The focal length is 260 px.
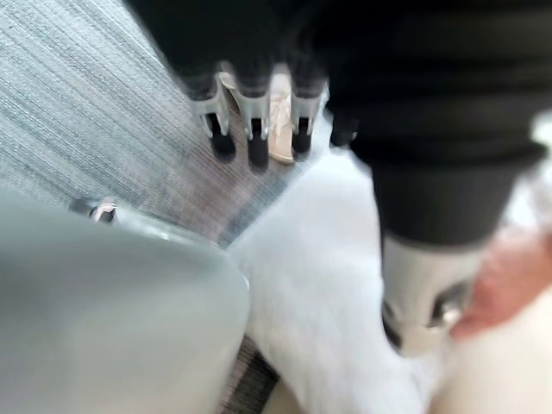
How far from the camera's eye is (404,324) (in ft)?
0.28

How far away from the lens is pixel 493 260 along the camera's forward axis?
0.806 ft

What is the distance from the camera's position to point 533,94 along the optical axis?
1.86 inches

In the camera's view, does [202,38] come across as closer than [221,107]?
Yes

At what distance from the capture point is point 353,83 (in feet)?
0.20

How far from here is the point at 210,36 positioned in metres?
0.07

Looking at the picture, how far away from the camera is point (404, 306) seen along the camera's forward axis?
8.1cm

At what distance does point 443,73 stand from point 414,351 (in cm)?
8.6

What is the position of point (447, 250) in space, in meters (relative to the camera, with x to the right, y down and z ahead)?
(0.041, 0.009, 0.066)

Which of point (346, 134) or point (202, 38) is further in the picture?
point (346, 134)

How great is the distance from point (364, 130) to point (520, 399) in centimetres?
31.9

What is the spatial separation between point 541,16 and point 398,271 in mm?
61

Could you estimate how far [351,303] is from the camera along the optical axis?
25.9 cm

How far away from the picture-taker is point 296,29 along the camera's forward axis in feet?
0.20

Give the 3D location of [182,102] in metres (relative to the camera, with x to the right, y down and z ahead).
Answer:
(-0.182, -0.201, 0.468)

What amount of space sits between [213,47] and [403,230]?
7.1 cm

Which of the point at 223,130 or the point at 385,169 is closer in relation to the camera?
the point at 385,169
